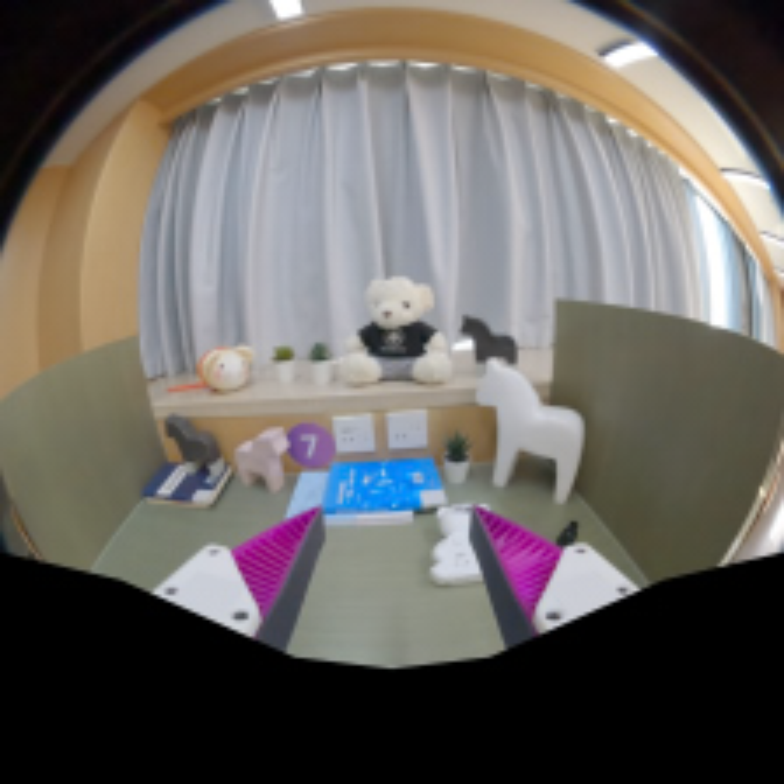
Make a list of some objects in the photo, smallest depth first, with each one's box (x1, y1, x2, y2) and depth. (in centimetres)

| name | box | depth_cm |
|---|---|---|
| small black object | [556, 522, 578, 546] | 38.3 |
| white plush toy | [430, 504, 483, 584] | 39.5 |
| white horse figurine | [476, 360, 584, 504] | 53.9 |
| dark blue book | [144, 462, 231, 508] | 58.2 |
| small black object | [164, 413, 220, 466] | 58.8 |
| blue book | [322, 458, 448, 522] | 59.3 |
| pink elephant figurine | [234, 427, 290, 494] | 60.3 |
| small potted plant | [444, 430, 472, 483] | 62.5 |
| purple round sign | [287, 424, 336, 469] | 67.1 |
| white bear-shaped object | [196, 346, 256, 392] | 67.2 |
| white plush toy | [340, 276, 452, 385] | 68.7 |
| small black object | [462, 315, 518, 368] | 69.1 |
| small potted plant | [308, 343, 332, 385] | 71.2 |
| small potted plant | [273, 346, 294, 382] | 75.5 |
| gray curtain | [140, 63, 704, 378] | 91.8 |

